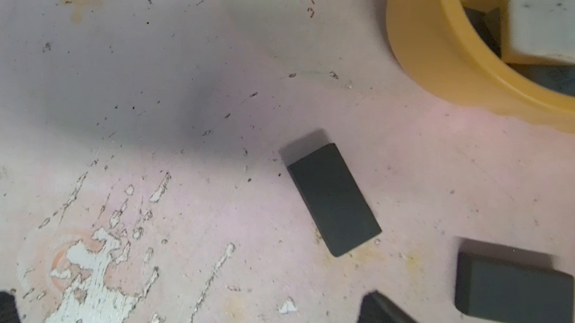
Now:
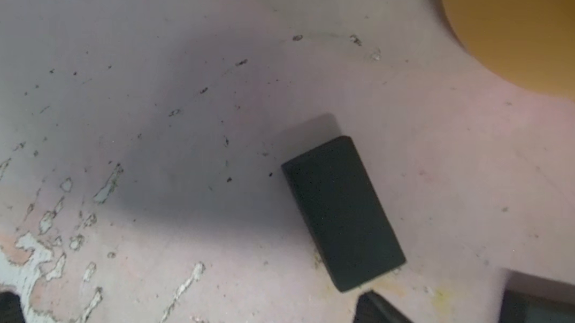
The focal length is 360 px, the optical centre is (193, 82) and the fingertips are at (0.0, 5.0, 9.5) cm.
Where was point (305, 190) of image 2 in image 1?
[306, 185]
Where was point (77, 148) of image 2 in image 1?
[136, 162]
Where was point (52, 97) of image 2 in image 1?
[117, 126]
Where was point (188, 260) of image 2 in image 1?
[222, 242]
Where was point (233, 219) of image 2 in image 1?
[254, 209]
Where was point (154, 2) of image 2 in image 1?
[189, 55]
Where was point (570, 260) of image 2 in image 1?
[504, 227]
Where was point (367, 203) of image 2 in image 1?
[351, 192]
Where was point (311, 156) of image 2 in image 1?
[308, 160]
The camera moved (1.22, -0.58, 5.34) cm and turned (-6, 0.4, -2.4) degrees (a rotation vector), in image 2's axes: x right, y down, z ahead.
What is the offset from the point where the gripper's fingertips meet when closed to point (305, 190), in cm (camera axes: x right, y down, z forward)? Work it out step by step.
Same point in image 1: (306, 185)
Lens distortion: small, but non-square pixels can throw off triangulation
Estimated depth ≈ 12.6 cm
Right of the camera ≈ 3.9 cm
Down from the camera ≈ 3.5 cm
From the fingertips = (right, down, depth) − fingertips = (3.9, 3.5, 12.6) − (0.0, 5.0, 9.5) = (3.9, -1.5, 3.1) cm
Would the fingertips close on that exact spot? no
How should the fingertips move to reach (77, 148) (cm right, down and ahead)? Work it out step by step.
Same point in image 1: (136, 162)
Lens distortion: small
Without the rotation = (136, 162) rotated by (6, -0.4, 2.4) degrees = (132, 121)
Parallax in x = 132 − 77 = 55 px
Pixels from centre = 132 − 193 = -61 px
Depth = (focal length × move right − pixels from centre × move ahead) / parallax = (360 × 1.22 − (-61) × 5.34) / 55 = (439.2 − (-325.74)) / 55 = 764.94 / 55 = 13.9 cm
Right of the camera ≈ -4.4 cm
Down from the camera ≈ 2.4 cm
From the fingertips = (right, down, depth) − fingertips = (-4.4, 2.4, 13.9) − (0.0, 5.0, 9.5) = (-4.4, -2.6, 4.4) cm
Would the fingertips close on that exact spot? no
